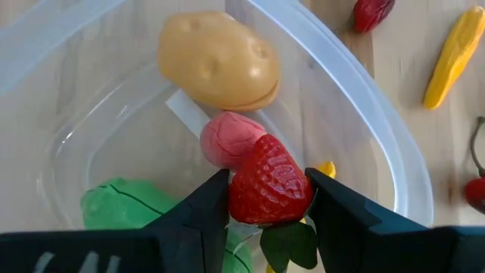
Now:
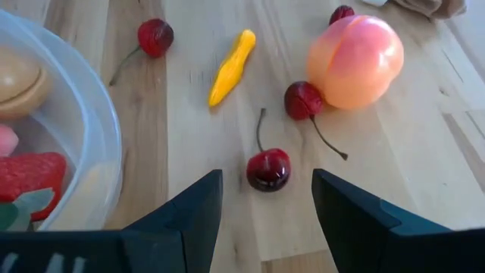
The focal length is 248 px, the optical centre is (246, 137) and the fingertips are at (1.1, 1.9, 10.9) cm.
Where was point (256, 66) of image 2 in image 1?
[478, 59]
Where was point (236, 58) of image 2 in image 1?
[467, 50]
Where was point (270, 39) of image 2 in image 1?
out of view
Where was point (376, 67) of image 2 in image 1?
out of view
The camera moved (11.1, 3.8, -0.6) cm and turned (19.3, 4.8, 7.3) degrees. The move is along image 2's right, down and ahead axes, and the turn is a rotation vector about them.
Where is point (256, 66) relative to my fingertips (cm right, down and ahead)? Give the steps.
In image 1: (478, 59)
Lens distortion: small
Without the rotation = (478, 59) rotated by (-19.3, -4.8, -7.3) degrees = (425, 123)
Parallax in x = 425 - 256 = 169 px
Pixels from centre = 425 - 246 = 179 px
Depth = (focal length * move right - pixels from centre * move ahead) / parallax = (248 * 11.1 - 179 * (-0.6)) / 169 = (2752.8 - (-107.4)) / 169 = 2860.2 / 169 = 16.9 cm
Right of the camera = (x - centre x) * depth / focal length = (256 - 246) * 16.9 / 248 = 0.7 cm
Down from the camera = (y - centre y) * depth / focal length = (66 - 137) * 16.9 / 248 = -4.8 cm
From the fingertips = (right, down, depth) - fingertips = (0.7, -4.8, 16.9) - (1.1, 1.9, 10.9) = (-0.4, -6.7, 6.0) cm
Between the fingers? no
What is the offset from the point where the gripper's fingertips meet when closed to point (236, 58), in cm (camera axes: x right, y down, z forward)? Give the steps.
In image 1: (467, 50)
Lens distortion: small
Without the rotation = (467, 50) rotated by (-19.3, -4.8, -7.3) degrees = (413, 117)
Parallax in x = 413 - 236 = 177 px
Pixels from centre = 413 - 246 = 167 px
Depth = (focal length * move right - pixels from centre * move ahead) / parallax = (248 * 11.1 - 167 * (-0.6)) / 177 = (2752.8 - (-100.2)) / 177 = 2853 / 177 = 16.1 cm
Right of the camera = (x - centre x) * depth / focal length = (236 - 246) * 16.1 / 248 = -0.6 cm
Down from the camera = (y - centre y) * depth / focal length = (58 - 137) * 16.1 / 248 = -5.1 cm
From the fingertips = (right, down, depth) - fingertips = (-0.6, -5.1, 16.1) - (1.1, 1.9, 10.9) = (-1.7, -7.0, 5.2) cm
Between the fingers? no
